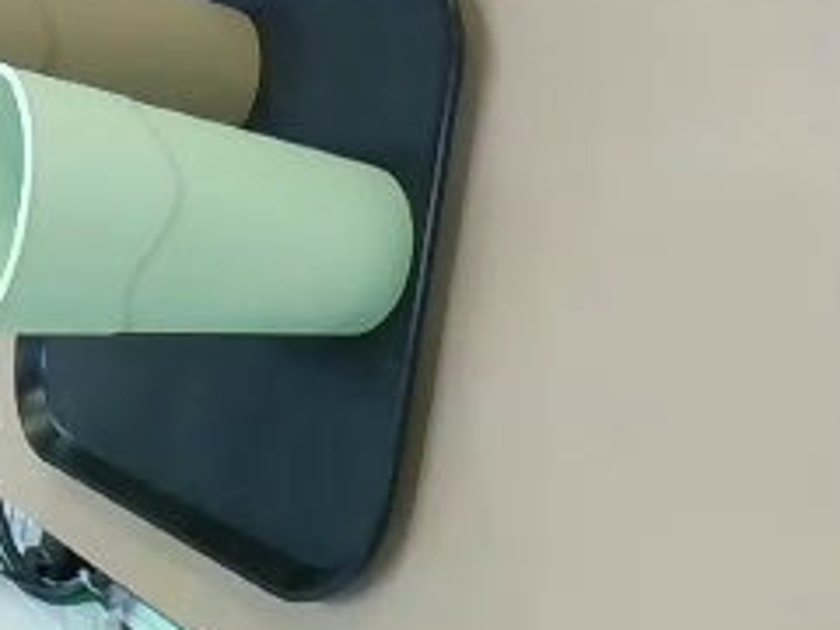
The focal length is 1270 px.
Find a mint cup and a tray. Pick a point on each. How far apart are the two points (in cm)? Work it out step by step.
Mint cup: at (92, 211), depth ≈ 37.7 cm
Tray: at (257, 446), depth ≈ 54.5 cm
Gap in the image plane ≈ 8.9 cm
Depth gap = 54.5 − 37.7 = 16.8 cm
Straight-line distance = √(gap in the image plane² + depth gap²) = √(8.9² + 16.8²) = 19.0 cm
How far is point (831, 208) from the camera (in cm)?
32.3
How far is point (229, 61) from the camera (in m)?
0.543
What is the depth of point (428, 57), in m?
0.461
